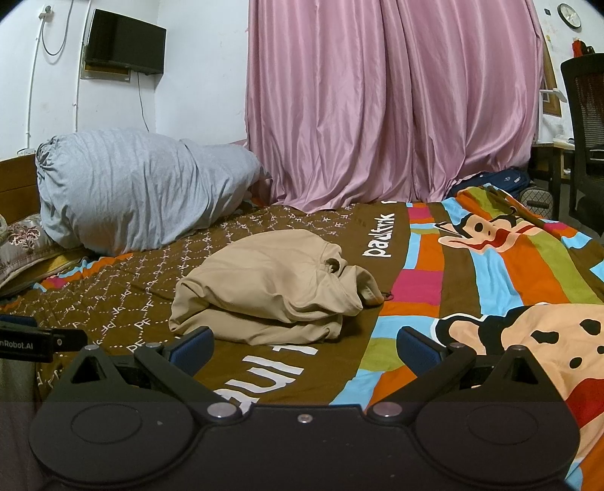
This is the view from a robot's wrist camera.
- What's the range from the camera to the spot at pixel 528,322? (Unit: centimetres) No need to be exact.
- 27 centimetres
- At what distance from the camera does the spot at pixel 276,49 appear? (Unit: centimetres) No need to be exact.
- 120 centimetres
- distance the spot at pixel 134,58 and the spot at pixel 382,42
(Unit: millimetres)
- 1597 millimetres
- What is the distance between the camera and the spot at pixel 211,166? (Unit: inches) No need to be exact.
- 42 inches
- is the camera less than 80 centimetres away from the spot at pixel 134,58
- no
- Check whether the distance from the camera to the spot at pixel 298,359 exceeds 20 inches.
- no
